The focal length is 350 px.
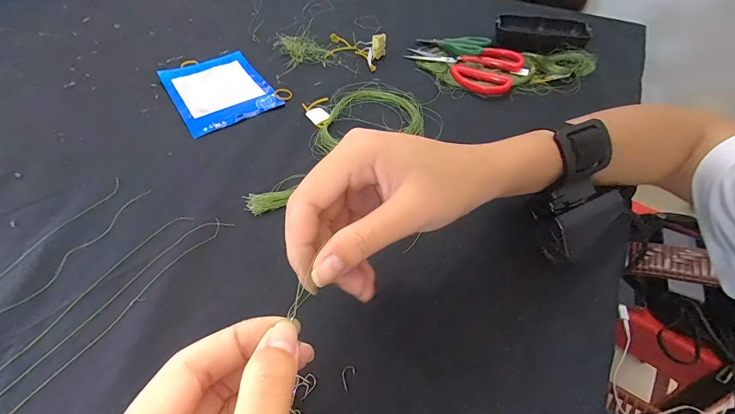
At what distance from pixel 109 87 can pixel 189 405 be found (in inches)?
16.68

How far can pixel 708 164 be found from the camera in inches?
9.60

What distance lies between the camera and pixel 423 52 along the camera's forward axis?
44.6 cm

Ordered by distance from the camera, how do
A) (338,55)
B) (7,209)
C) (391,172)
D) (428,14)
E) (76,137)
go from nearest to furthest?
(391,172), (7,209), (76,137), (338,55), (428,14)

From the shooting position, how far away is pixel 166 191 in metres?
0.295

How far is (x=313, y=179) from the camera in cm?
16.2

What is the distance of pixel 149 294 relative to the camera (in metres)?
0.234

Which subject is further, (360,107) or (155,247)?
(360,107)

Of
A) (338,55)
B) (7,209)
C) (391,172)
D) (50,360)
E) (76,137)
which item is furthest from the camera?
(338,55)

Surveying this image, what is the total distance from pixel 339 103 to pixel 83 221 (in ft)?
0.808

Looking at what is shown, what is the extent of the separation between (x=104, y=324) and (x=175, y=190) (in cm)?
11.5

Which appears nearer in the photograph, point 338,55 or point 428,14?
point 338,55

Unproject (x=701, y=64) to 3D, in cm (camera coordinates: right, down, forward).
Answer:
(90.9, -38.7, 95.0)

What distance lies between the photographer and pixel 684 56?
94.4cm

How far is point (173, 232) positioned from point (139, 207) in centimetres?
4.7

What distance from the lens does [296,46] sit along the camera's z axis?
0.442m

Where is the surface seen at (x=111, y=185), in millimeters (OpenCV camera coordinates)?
(-218, -18, 297)

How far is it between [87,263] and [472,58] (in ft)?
1.405

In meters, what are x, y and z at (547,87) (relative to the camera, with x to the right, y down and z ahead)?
(0.200, -0.133, 0.387)

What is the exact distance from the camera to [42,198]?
28.8cm

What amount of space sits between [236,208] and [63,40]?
427mm

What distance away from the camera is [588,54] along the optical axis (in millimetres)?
413

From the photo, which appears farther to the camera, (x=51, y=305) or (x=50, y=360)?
(x=51, y=305)
